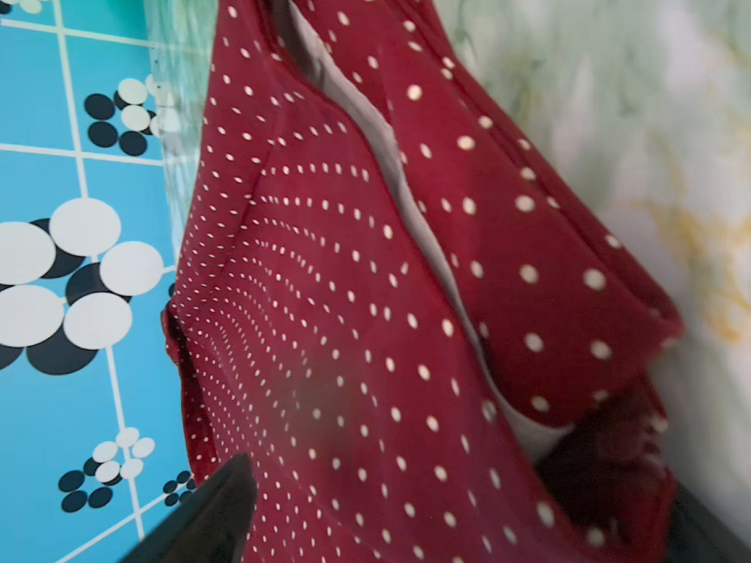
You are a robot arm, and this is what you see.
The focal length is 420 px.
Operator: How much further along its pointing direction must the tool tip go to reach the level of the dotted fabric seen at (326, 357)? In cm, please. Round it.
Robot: 7 cm
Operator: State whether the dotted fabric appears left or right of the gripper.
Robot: Left
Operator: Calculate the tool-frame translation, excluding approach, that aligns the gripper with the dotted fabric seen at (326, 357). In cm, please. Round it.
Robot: Left by 4 cm, down by 3 cm
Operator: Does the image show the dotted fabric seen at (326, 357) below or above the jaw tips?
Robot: Above
